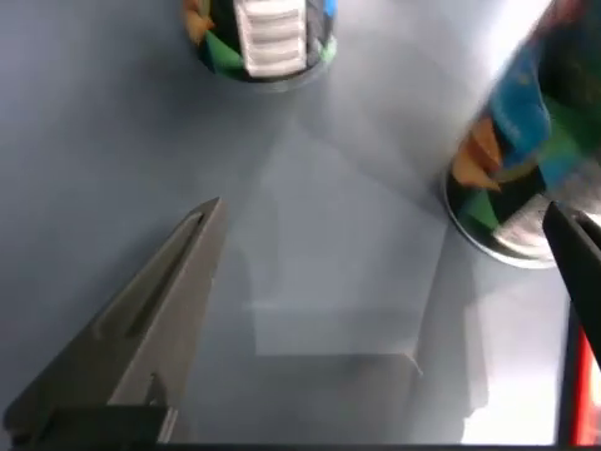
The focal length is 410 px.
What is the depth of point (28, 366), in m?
0.13
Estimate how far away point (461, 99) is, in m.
0.19
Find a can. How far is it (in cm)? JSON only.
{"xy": [262, 39], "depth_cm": 15.8}
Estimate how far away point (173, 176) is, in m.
0.16
